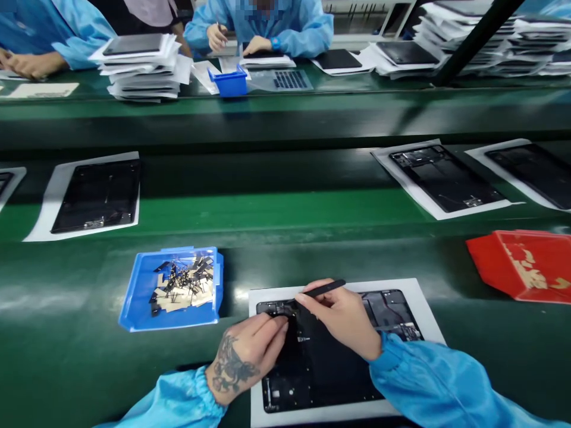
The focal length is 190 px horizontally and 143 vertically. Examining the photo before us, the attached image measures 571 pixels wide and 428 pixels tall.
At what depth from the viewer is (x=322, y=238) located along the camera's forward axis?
0.374m

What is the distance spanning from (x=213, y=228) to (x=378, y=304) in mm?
341

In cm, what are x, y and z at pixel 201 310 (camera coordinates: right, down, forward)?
(-13.3, 20.2, 29.1)

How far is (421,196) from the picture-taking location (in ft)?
1.465

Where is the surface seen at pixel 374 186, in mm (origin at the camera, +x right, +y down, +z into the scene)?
(226, -94, 493)

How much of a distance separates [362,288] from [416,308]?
0.086 metres

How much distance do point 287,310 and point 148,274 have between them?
23.6 cm

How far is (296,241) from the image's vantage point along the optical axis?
0.369 metres

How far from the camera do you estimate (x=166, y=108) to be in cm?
63.5

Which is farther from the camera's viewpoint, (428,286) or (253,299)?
(428,286)

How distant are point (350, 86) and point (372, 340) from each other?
0.932 metres

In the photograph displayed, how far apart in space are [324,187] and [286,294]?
1.076 feet

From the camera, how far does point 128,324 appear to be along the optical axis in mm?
244

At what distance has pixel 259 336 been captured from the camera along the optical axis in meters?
0.235

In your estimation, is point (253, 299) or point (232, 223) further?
point (232, 223)

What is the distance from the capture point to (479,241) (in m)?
0.361

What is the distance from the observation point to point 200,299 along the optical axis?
11.63 inches

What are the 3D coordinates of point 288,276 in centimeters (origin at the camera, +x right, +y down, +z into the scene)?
(0.5, 14.9, 34.0)

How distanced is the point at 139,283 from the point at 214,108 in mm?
752

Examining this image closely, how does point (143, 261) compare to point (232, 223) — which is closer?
point (143, 261)

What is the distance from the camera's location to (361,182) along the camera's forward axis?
505mm
